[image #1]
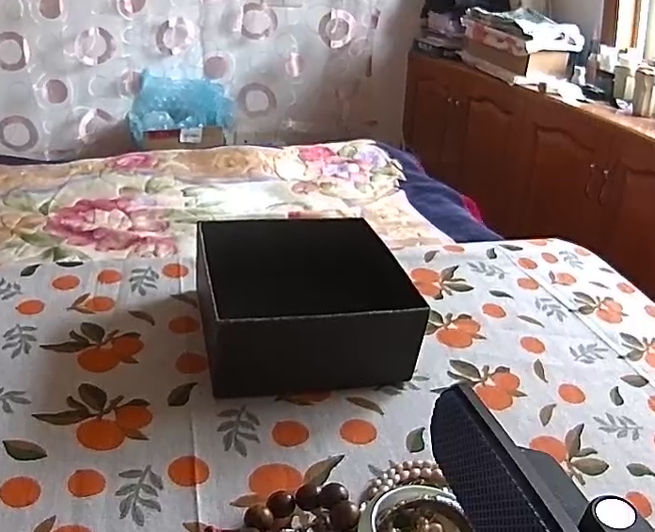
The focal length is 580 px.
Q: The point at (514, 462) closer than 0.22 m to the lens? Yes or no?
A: Yes.
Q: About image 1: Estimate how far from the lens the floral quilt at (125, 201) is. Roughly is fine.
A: About 1.25 m.
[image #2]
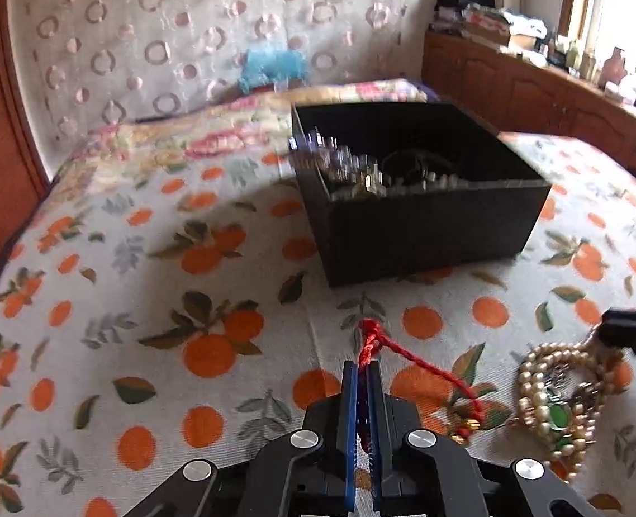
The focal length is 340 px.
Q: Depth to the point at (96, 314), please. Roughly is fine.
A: It's 0.17 m away.
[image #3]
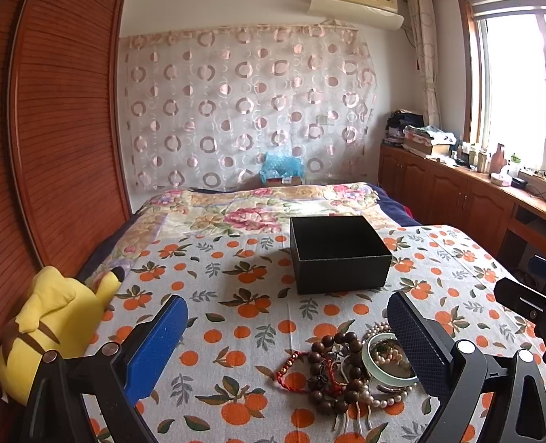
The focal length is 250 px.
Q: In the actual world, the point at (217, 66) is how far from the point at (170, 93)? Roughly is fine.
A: About 0.46 m.
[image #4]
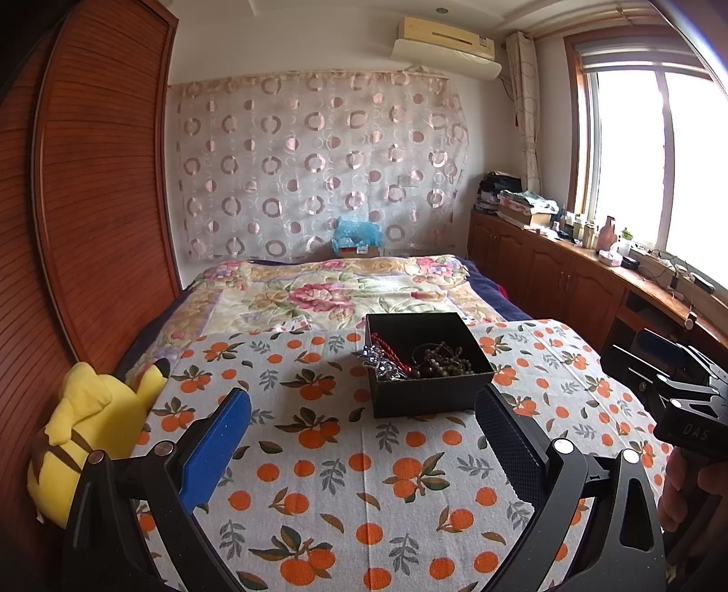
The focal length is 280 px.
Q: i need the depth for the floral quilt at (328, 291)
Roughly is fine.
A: It's about 1.22 m away.
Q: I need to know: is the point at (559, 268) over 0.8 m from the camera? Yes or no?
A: Yes.
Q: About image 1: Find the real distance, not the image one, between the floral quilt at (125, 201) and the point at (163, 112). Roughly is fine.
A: The distance is about 0.90 m.
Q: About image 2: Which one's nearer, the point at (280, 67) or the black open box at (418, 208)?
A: It looks like the black open box at (418, 208) is nearer.
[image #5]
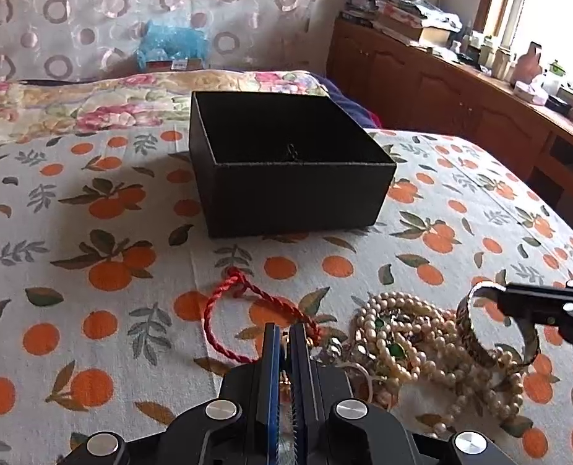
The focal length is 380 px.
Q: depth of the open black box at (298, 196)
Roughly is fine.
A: 0.24 m.
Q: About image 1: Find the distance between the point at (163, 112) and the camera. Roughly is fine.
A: Around 2.03 m.
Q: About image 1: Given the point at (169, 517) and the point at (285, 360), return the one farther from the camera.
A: The point at (285, 360) is the farther one.
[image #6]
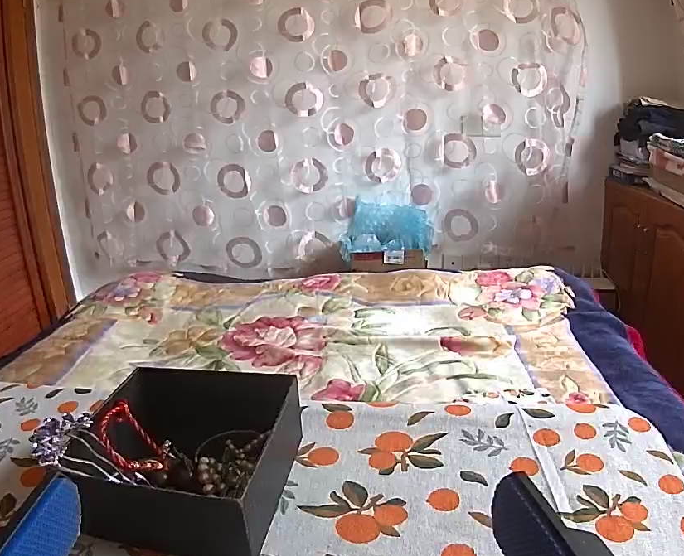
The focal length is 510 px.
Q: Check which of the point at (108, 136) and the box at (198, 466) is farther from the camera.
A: I think the point at (108, 136).
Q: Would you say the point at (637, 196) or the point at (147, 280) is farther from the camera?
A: The point at (637, 196) is further away.
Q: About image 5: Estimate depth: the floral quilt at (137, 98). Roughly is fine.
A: 1.14 m.
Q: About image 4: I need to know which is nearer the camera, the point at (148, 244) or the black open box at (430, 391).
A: the black open box at (430, 391)
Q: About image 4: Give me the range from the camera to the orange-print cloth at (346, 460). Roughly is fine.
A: I'd say 0.24 m.
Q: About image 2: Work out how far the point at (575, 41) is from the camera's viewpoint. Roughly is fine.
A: About 1.17 m.
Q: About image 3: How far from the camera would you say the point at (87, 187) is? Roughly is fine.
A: Around 0.84 m.
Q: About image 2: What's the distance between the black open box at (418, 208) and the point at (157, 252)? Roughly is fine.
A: The distance is about 0.16 m.
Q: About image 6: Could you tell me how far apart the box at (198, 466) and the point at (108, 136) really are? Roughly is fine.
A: Roughly 2.15 m in a straight line.
